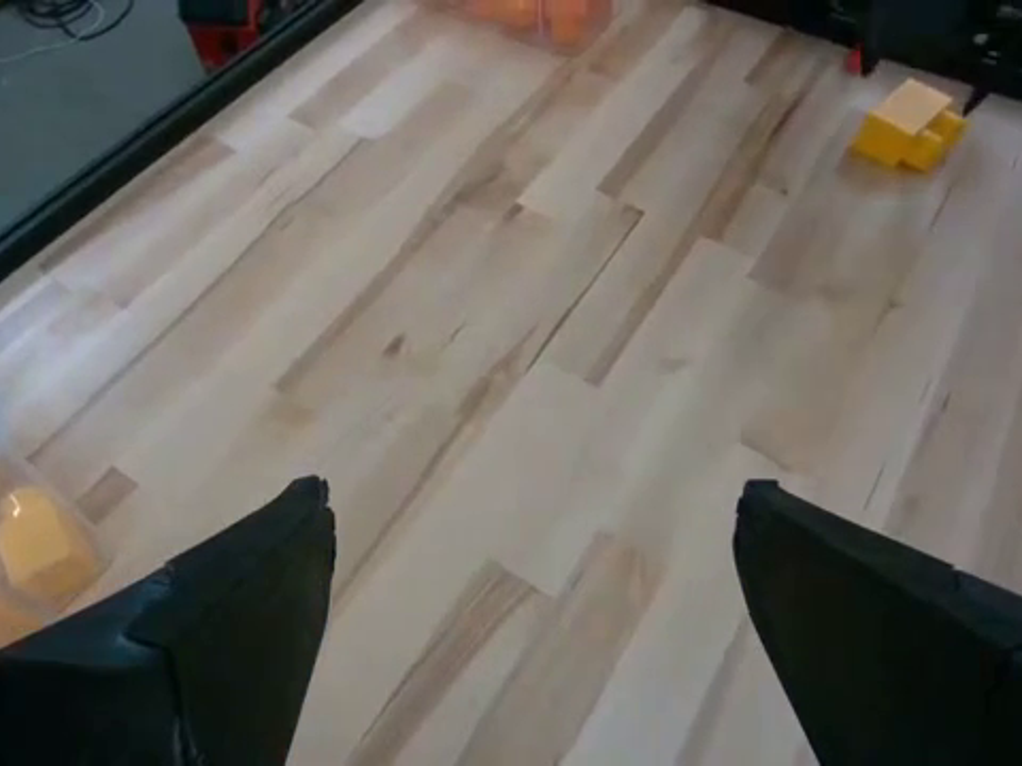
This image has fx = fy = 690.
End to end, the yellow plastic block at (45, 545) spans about 5.7cm.
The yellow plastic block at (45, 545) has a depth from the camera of 35.7cm.
